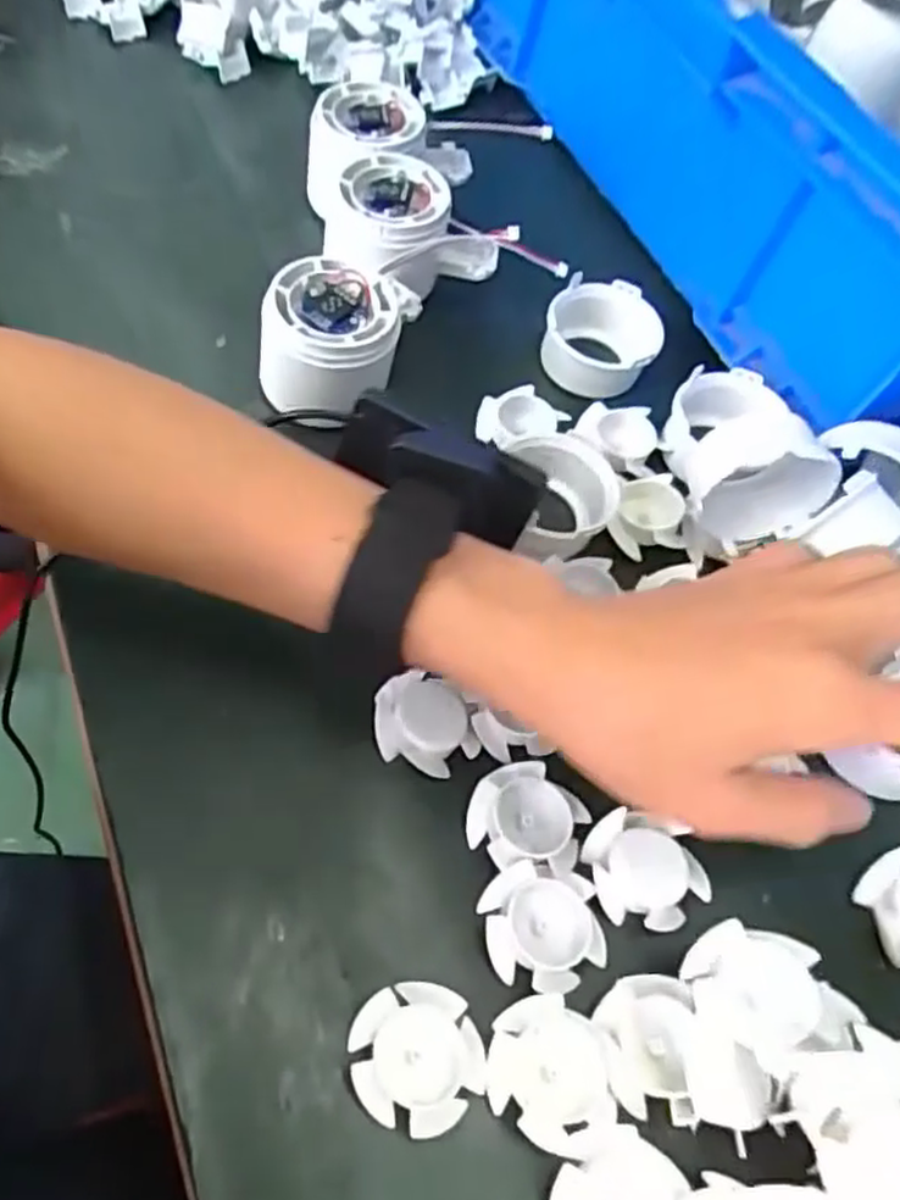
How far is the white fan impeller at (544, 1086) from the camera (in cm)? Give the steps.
Opposite edges: (555, 995), (556, 1156)
Physical span: about 5.0 cm
Span in pixels = sqrt((556 - 555)^2 + (1156 - 995)^2) = 161 px
Focal length: about 850 px
Depth = focal length * physical span / span in pixels = 850 * 5.0 / 161 = 26.4 cm
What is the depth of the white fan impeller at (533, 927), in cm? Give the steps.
Opposite edges: (541, 864), (541, 993)
Physical span: about 4.3 cm
Span in pixels = 993 - 864 = 129 px
Depth = focal length * physical span / span in pixels = 850 * 4.3 / 129 = 28.3 cm
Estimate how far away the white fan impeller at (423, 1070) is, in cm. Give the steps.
Opposite edges: (415, 981), (415, 1139)
Physical span: about 4.9 cm
Span in pixels = 1139 - 981 = 158 px
Depth = focal length * physical span / span in pixels = 850 * 4.9 / 158 = 26.4 cm
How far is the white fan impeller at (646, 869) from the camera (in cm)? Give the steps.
Opposite edges: (612, 810), (674, 930)
Physical span: about 4.7 cm
Span in pixels = sqrt((674 - 612)^2 + (930 - 810)^2) = 135 px
Depth = focal length * physical span / span in pixels = 850 * 4.7 / 135 = 29.6 cm
